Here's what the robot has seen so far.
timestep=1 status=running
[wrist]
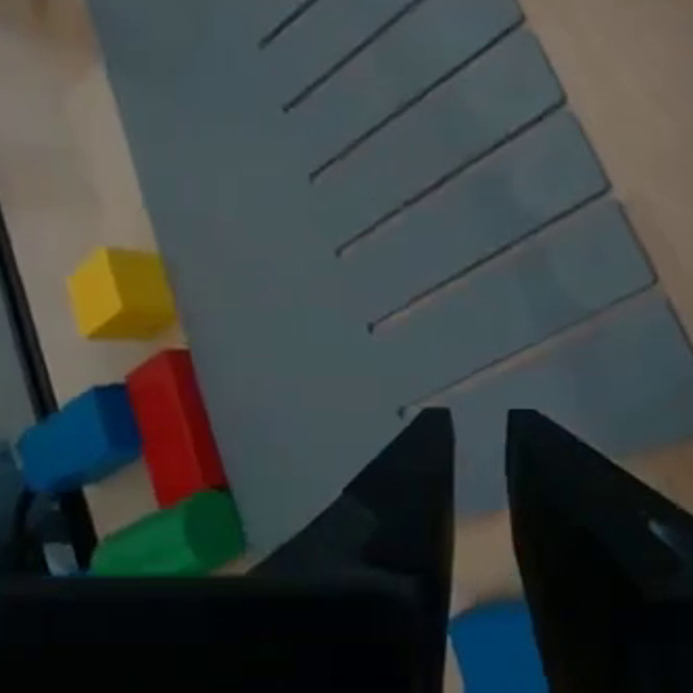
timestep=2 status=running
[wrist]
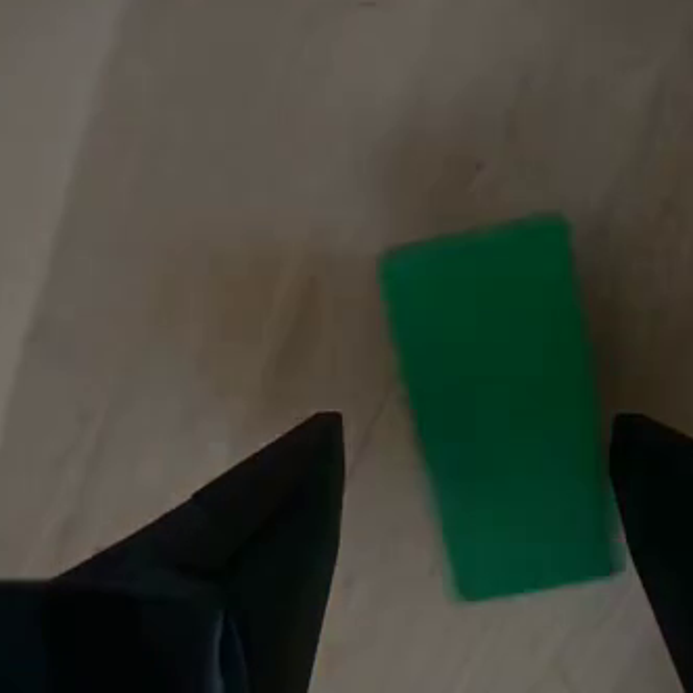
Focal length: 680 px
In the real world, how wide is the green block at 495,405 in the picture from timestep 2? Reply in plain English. Roughly 3.1 centimetres.
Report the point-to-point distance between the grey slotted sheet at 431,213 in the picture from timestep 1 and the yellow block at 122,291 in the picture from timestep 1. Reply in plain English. It's about 13.4 centimetres.
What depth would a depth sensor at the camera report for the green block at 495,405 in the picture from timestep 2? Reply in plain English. That's 11.3 centimetres.
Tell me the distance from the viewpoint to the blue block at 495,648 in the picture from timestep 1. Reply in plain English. Maybe 20.8 centimetres.
